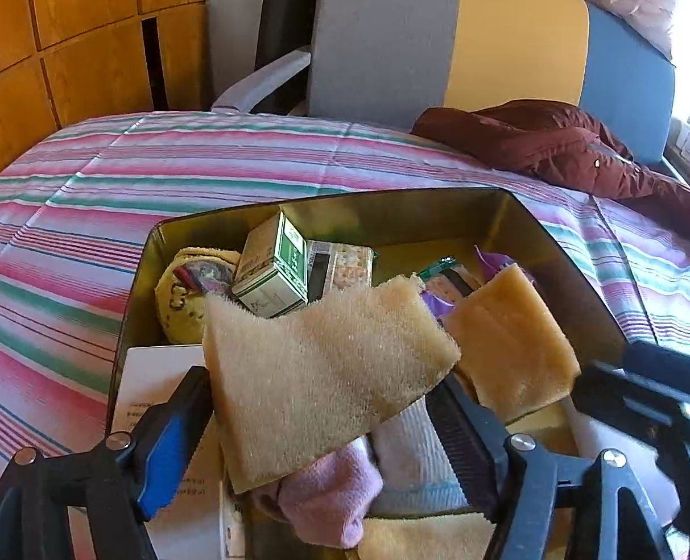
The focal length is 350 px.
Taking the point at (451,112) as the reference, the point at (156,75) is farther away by 17 inches.
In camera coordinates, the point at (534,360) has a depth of 6 inches.
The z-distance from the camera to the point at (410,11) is 27 inches.
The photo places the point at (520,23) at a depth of 25 inches.
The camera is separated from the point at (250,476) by 3 inches.
